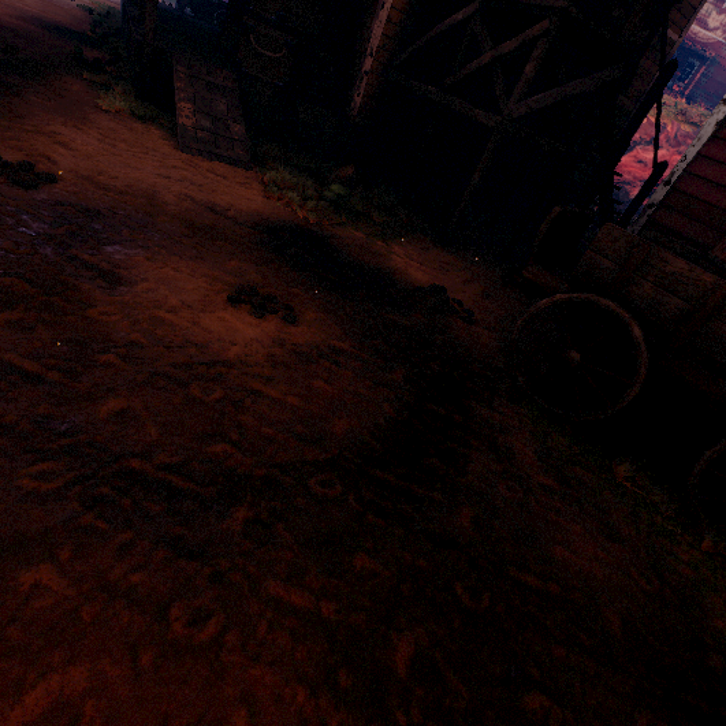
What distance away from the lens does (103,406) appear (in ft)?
7.98

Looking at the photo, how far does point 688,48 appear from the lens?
109ft

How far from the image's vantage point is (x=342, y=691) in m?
1.75

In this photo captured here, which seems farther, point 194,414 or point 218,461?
point 194,414

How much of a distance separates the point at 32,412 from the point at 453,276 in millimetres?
5387

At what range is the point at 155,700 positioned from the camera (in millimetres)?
1524

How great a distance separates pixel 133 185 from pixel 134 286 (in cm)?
223

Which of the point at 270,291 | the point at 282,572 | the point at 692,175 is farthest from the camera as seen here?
the point at 692,175

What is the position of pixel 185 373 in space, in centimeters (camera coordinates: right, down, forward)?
(-118, 7, 287)

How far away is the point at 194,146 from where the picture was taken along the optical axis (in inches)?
262

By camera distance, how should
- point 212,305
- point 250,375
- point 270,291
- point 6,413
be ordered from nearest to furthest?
point 6,413 < point 250,375 < point 212,305 < point 270,291

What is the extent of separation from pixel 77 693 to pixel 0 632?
0.36 m

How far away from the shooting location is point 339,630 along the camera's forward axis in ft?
6.36

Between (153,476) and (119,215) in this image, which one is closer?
(153,476)

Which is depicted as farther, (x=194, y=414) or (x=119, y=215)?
(x=119, y=215)

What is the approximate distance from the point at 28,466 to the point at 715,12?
4976 cm

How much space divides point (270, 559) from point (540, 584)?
1584 millimetres

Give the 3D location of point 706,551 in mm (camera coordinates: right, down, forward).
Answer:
(2604, 1435, 3342)

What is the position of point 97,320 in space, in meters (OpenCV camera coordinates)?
(-1.83, -0.29, 2.99)

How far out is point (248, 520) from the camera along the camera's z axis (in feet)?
7.20

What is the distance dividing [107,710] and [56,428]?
134 centimetres

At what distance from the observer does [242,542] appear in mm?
2098

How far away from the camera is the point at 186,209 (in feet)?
16.3
